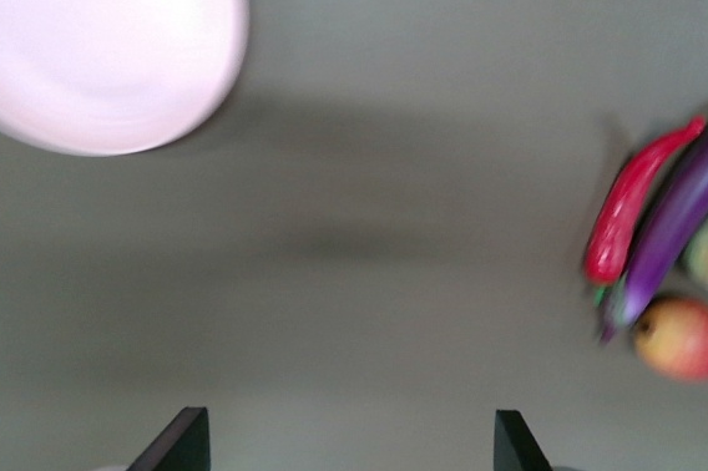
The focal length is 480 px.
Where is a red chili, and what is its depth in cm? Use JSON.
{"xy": [611, 237], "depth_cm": 42.2}
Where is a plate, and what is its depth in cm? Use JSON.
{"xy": [115, 33], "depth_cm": 32.9}
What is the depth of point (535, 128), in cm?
40.2
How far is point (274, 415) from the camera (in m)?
0.482
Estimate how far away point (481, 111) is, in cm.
39.0
